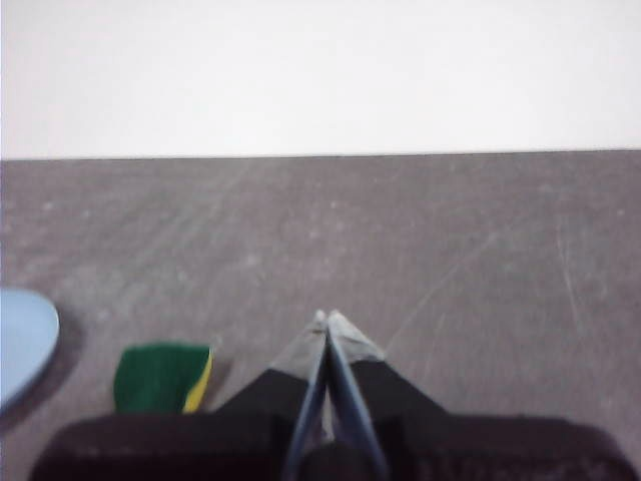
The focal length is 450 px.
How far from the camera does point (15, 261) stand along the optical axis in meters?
0.538

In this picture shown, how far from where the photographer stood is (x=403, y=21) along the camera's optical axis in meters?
0.679

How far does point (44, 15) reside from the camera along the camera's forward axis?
729 millimetres

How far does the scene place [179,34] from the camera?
723mm

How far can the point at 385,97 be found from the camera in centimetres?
73.5

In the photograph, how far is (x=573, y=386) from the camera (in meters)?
0.336

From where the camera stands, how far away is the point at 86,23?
0.729m

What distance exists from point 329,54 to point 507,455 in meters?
0.732

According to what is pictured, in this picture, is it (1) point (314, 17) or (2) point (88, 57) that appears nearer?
(1) point (314, 17)

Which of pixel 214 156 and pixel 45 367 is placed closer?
pixel 45 367

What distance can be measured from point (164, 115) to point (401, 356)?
24.77 inches

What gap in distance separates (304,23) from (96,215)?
0.418 metres

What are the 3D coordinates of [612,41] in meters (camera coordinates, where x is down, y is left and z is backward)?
(-0.288, -0.414, -0.658)

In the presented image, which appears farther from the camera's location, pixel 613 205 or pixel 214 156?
pixel 214 156

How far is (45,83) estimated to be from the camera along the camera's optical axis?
78.8 centimetres

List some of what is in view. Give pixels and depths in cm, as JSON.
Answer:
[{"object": "sponge", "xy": [162, 377], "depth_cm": 32.0}, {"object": "plate", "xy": [22, 342], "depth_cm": 40.4}]

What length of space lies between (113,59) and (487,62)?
0.602m

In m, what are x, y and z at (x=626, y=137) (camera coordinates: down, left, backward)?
(-0.162, -0.475, -0.723)
